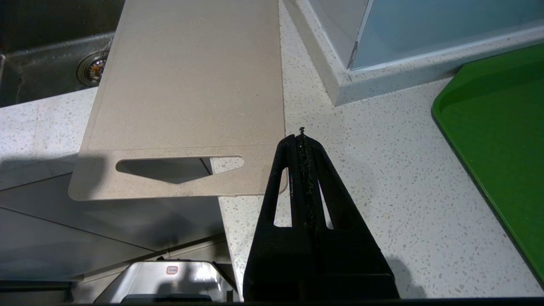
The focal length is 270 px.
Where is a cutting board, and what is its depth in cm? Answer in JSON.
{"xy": [189, 100], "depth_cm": 37.6}
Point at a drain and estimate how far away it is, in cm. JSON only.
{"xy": [91, 66], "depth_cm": 67.2}
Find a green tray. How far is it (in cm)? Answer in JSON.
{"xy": [488, 105], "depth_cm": 37.3}
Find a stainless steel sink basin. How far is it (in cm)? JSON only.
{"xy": [57, 32], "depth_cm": 66.6}
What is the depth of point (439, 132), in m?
0.356
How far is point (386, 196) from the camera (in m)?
0.320
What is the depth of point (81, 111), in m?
0.376
